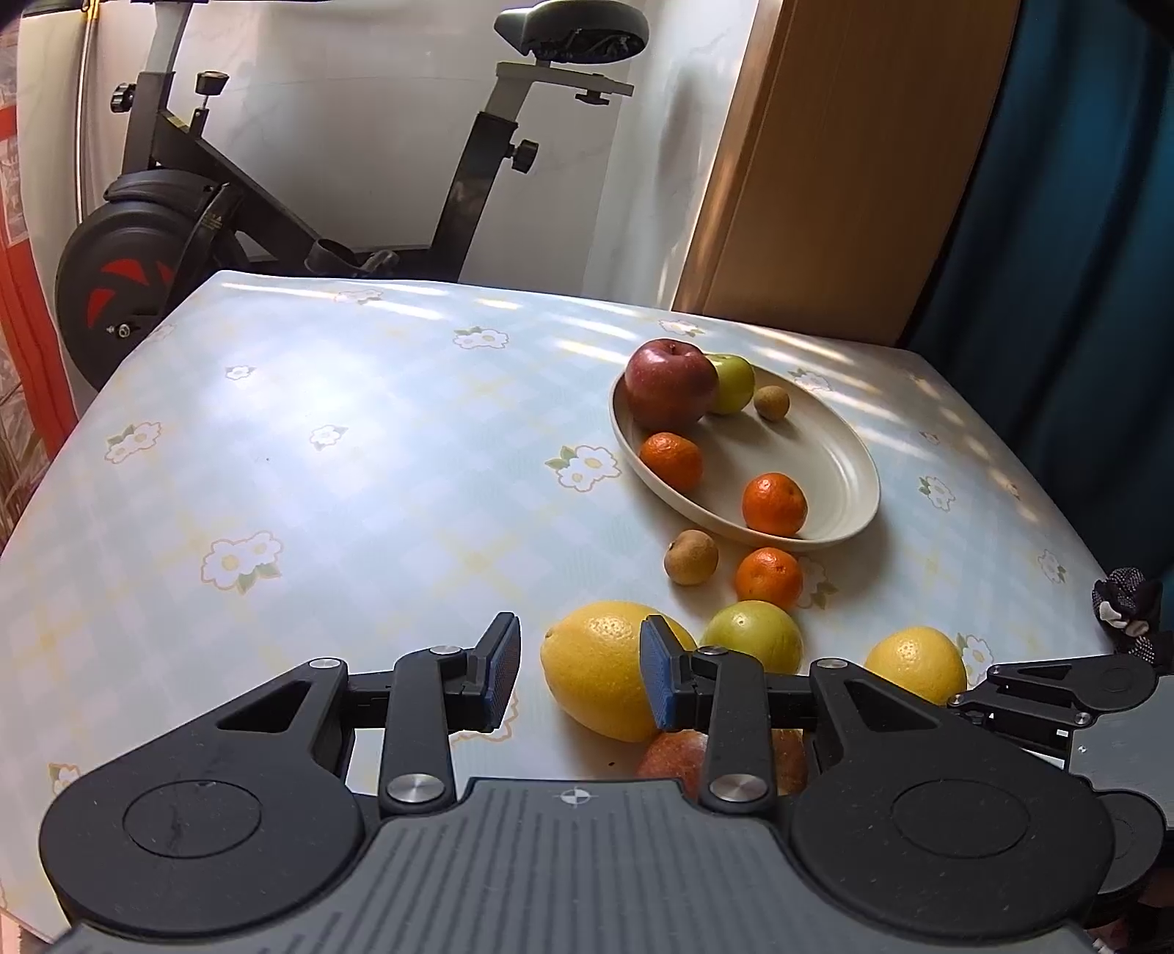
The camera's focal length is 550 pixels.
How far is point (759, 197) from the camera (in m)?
0.50
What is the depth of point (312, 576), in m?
0.25
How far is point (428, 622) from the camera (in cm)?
24.4
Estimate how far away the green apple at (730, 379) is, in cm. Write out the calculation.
Actual size ≈ 4.4 cm
Endpoints: (729, 354), (733, 413)
Size in pixels = sqrt((733 - 729)^2 + (413 - 354)^2) = 59 px
Depth = focal length * actual size / size in pixels = 550 * 4.4 / 59 = 41.0 cm
